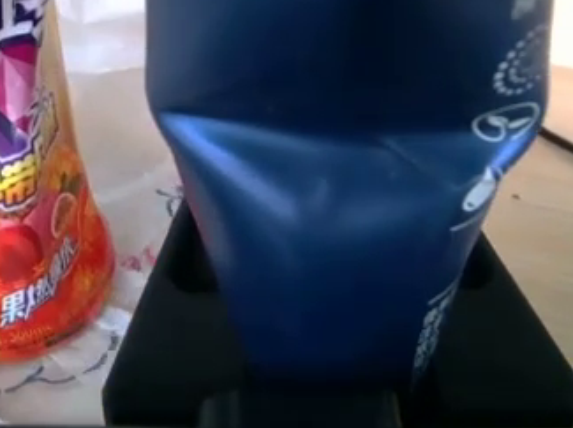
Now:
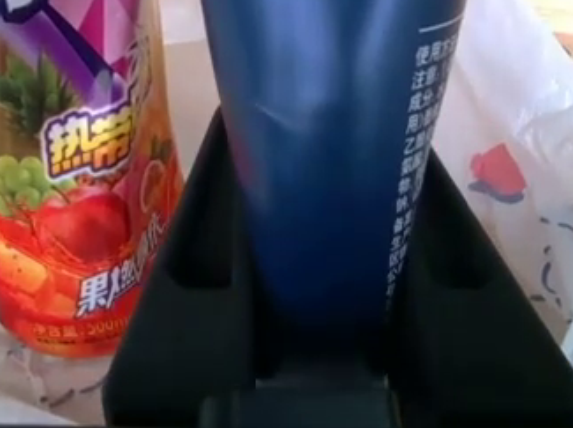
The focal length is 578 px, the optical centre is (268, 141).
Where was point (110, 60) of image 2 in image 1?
[13, 118]
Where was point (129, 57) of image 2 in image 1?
[30, 115]
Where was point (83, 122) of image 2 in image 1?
out of view
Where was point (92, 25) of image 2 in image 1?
out of view
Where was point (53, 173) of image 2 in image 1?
out of view
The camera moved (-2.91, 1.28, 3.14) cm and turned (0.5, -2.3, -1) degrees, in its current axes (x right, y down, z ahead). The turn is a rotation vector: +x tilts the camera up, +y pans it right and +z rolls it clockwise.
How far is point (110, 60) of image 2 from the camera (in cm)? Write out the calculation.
In image 1: (13, 118)
Lens distortion: small
With the camera's turn undone = (13, 118) rotated by (-0.5, 2.3, 1) degrees = (41, 119)
Shift in x = 41 - 110 = -69 px
Pixels from centre = 41 - 268 = -227 px
Depth = (focal length * move right - pixels from centre * move ahead) / shift = (578 * (-2.91) - (-227) * 3.14) / (-69) = (-1681.98 - (-712.78)) / (-69) = -969.2 / (-69) = 14.0 cm
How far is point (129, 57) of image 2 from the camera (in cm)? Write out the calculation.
In image 1: (30, 115)
Lens distortion: small
With the camera's turn undone = (30, 115) rotated by (-0.5, 2.3, 1) degrees = (57, 117)
Shift in x = 57 - 129 = -72 px
Pixels from centre = 57 - 268 = -211 px
Depth = (focal length * move right - pixels from centre * move ahead) / shift = (578 * (-2.91) - (-211) * 3.14) / (-72) = (-1681.98 - (-662.54)) / (-72) = -1019.44 / (-72) = 14.2 cm
